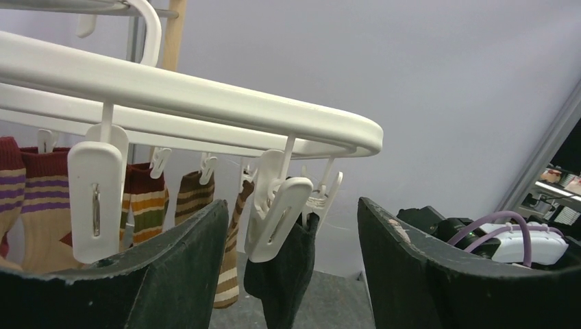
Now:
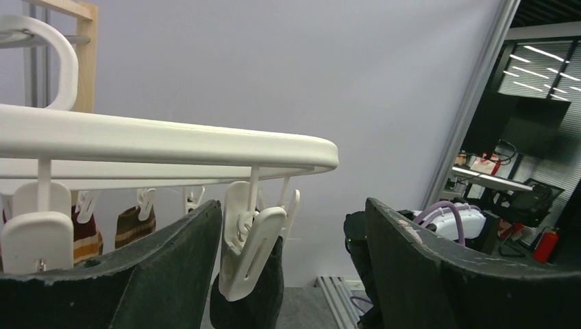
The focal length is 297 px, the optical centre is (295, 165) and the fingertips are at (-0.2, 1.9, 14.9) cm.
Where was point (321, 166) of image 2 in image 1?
[363, 147]
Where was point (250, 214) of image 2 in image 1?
[279, 182]
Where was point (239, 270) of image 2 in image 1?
[263, 233]
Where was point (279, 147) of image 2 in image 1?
[316, 119]
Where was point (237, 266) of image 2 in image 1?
[261, 230]
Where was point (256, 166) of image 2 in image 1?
[292, 137]
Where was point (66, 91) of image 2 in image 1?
[149, 56]
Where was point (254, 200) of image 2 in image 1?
[285, 170]
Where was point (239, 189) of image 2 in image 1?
[274, 158]
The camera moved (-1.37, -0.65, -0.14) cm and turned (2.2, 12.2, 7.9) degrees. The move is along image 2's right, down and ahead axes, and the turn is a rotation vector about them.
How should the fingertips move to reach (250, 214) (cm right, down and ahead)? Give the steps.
Same point in image 1: (279, 182)
Lens distortion: small
Corrected for the turn = (279, 182) rotated by (-2.2, -12.2, -7.9) degrees = (217, 201)
Disparity in x = 217 − 250 = -33 px
Pixels from centre = 217 − 295 = -78 px
Depth = (focal length × move right − pixels from centre × move ahead) / disparity = (297 × (-1.37) − (-78) × (-0.14)) / (-33) = (-406.89 − 10.92) / (-33) = -417.81 / (-33) = 12.7 cm
Right of the camera = (x − centre x) × depth / focal length = (250 − 295) × 12.7 / 297 = -1.9 cm
Down from the camera = (y − centre y) × depth / focal length = (214 − 165) × 12.7 / 297 = 2.1 cm
From the fingertips = (right, down, depth) − fingertips = (-1.9, 2.1, 12.7) − (-0.2, 1.9, 14.9) = (-1.7, 0.2, -2.2) cm
Between the fingers? maybe
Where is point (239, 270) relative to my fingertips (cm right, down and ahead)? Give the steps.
Same point in image 1: (263, 233)
Lens distortion: small
Corrected for the turn = (263, 233) rotated by (-2.2, -12.2, -7.9) degrees = (207, 257)
Disparity in x = 207 − 239 = -32 px
Pixels from centre = 207 − 295 = -88 px
Depth = (focal length × move right − pixels from centre × move ahead) / disparity = (297 × (-1.37) − (-88) × (-0.14)) / (-32) = (-406.89 − 12.32) / (-32) = -419.21 / (-32) = 13.1 cm
Right of the camera = (x − centre x) × depth / focal length = (239 − 295) × 13.1 / 297 = -2.5 cm
Down from the camera = (y − centre y) × depth / focal length = (270 − 165) × 13.1 / 297 = 4.6 cm
From the fingertips = (right, down, depth) − fingertips = (-2.5, 4.6, 13.1) − (-0.2, 1.9, 14.9) = (-2.3, 2.7, -1.8) cm
Between the fingers? maybe
